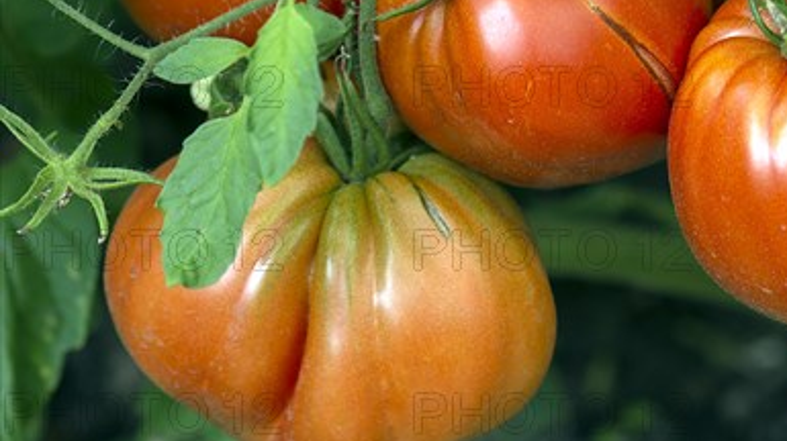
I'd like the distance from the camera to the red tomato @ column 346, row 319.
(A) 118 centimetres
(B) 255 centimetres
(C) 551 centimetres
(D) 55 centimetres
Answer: D
